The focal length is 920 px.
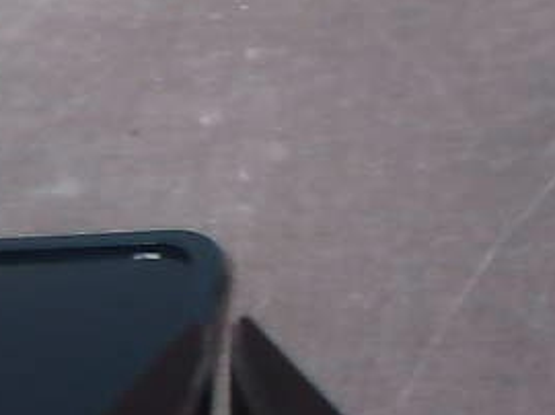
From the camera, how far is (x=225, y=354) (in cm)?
31.2

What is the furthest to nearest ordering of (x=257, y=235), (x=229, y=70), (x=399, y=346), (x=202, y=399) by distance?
(x=229, y=70) → (x=257, y=235) → (x=399, y=346) → (x=202, y=399)

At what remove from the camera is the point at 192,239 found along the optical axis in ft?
1.23

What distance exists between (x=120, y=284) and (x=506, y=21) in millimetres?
301

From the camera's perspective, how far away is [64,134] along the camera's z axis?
0.48 meters

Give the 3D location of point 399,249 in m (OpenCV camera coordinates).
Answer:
(0.048, 0.016, 0.371)

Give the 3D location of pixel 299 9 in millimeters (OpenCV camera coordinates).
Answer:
(14, -129, 597)

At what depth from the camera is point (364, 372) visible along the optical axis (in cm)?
31.8

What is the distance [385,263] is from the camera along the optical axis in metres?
0.36

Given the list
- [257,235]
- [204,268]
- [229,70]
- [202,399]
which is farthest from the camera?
[229,70]

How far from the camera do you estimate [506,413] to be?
11.75 inches

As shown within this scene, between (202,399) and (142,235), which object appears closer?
(202,399)

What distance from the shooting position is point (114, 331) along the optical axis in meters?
0.34

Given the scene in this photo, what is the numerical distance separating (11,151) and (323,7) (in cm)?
23.4

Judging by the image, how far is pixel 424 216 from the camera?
38.9cm

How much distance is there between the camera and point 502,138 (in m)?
0.43

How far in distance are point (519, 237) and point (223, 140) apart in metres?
0.15

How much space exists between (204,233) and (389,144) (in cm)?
10.4

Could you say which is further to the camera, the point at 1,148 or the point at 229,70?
the point at 229,70

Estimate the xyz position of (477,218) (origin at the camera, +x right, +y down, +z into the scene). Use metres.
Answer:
(0.081, 0.004, 0.384)

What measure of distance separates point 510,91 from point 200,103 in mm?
160

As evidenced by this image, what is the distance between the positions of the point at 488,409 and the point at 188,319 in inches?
4.25

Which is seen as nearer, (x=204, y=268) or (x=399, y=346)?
(x=399, y=346)
